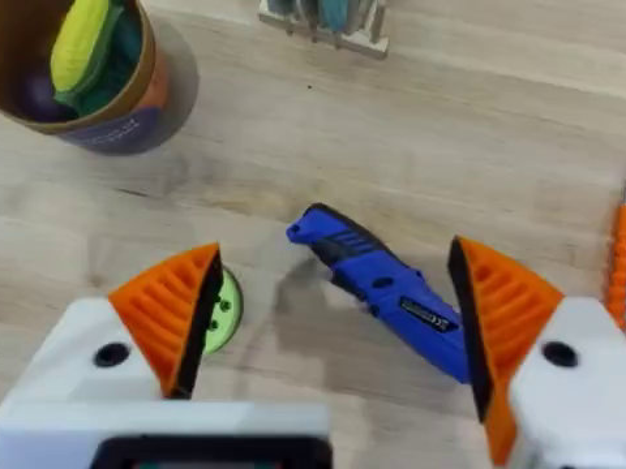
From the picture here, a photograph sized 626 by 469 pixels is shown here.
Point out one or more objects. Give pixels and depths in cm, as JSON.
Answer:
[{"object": "bucket", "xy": [132, 120], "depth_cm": 39.1}, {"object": "screwdriver", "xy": [622, 258], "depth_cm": 41.5}]

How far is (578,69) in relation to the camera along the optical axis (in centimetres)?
45.3

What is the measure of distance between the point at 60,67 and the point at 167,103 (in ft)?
0.367

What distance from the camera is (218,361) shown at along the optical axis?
1.383 feet

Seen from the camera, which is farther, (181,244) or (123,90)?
(181,244)

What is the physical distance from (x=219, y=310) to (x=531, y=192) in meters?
0.302

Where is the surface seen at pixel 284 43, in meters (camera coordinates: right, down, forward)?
(-0.027, -0.185, 0.460)

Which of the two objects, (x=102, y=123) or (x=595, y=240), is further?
(x=595, y=240)

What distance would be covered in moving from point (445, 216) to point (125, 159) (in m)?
0.300

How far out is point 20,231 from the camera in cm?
43.8

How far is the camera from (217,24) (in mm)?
463

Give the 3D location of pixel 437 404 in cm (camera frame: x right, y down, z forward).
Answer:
(10.8, 14.8, 41.4)

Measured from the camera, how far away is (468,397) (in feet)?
1.361

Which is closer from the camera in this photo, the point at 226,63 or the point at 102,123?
the point at 102,123

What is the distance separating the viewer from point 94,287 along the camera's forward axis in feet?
1.417

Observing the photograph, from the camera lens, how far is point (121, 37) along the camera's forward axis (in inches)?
14.69

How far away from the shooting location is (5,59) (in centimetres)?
39.3

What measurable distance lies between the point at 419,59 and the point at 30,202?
1.270 ft
